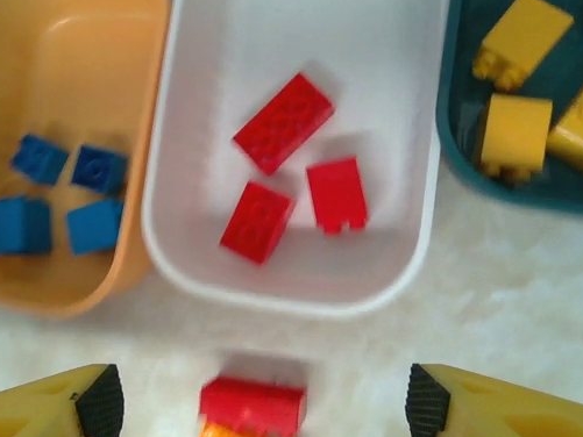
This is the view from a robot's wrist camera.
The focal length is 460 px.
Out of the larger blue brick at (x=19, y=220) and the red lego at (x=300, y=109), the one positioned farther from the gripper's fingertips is the larger blue brick.
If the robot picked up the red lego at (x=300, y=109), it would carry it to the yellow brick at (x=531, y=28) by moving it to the right in the frame.
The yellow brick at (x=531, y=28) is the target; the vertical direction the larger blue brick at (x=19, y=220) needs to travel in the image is up.
